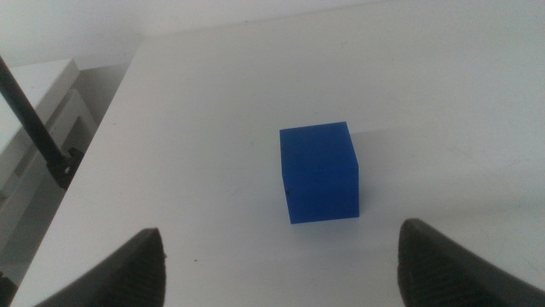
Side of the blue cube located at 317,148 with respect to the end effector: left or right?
right
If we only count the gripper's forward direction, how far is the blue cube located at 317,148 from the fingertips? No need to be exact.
around 0.13 meters
